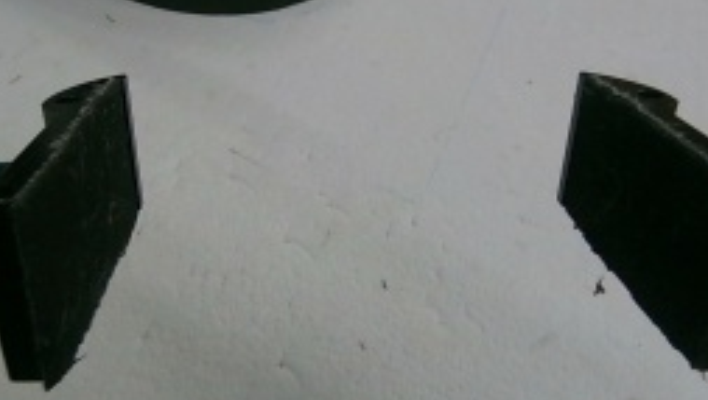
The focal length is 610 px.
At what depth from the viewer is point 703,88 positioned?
27.5 centimetres

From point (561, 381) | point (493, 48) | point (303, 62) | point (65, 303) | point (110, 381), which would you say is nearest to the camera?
point (65, 303)

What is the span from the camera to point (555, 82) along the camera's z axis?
259 millimetres

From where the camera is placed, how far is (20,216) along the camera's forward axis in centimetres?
6.6

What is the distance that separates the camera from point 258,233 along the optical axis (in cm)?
19.0

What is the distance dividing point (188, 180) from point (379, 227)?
0.064 m

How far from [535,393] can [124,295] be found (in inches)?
4.65

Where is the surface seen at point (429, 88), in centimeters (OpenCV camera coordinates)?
(3.0, -4.5, 24.3)

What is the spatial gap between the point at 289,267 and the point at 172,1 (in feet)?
0.416

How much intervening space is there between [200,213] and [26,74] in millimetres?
89

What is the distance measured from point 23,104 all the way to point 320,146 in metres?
0.105

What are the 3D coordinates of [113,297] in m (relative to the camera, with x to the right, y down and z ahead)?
(-0.068, 0.028, 0.169)

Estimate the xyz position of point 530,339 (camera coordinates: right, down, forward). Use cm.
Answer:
(5.1, 4.0, 18.7)

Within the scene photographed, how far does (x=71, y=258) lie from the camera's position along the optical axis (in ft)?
0.260

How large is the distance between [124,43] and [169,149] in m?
0.057

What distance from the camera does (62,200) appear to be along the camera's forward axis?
76 millimetres

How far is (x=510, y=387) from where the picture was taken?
178 mm

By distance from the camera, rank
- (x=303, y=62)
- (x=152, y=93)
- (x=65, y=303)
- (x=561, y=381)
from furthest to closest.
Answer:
(x=303, y=62)
(x=152, y=93)
(x=561, y=381)
(x=65, y=303)

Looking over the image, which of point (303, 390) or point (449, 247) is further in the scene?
point (449, 247)

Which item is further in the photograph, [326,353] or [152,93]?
[152,93]

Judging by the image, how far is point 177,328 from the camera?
16.8 centimetres

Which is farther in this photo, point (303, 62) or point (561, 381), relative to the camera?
point (303, 62)

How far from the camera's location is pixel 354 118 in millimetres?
226
